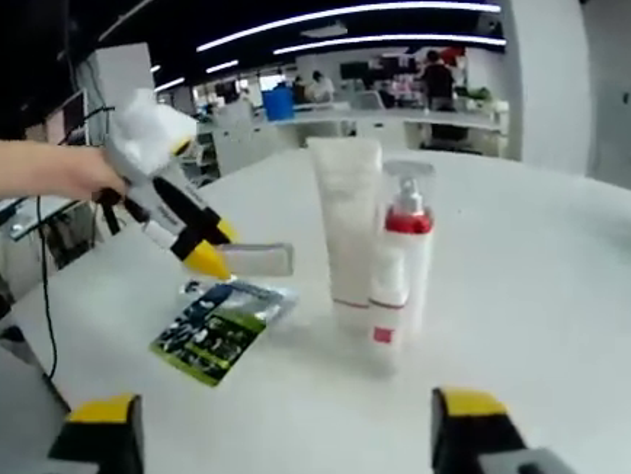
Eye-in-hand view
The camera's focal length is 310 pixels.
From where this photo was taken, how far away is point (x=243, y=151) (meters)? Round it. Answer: 2.97 meters.
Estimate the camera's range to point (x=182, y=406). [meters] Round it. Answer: 0.22 meters.
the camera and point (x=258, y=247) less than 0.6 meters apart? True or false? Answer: True.
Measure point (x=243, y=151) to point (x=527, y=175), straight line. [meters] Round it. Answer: 2.68 meters.
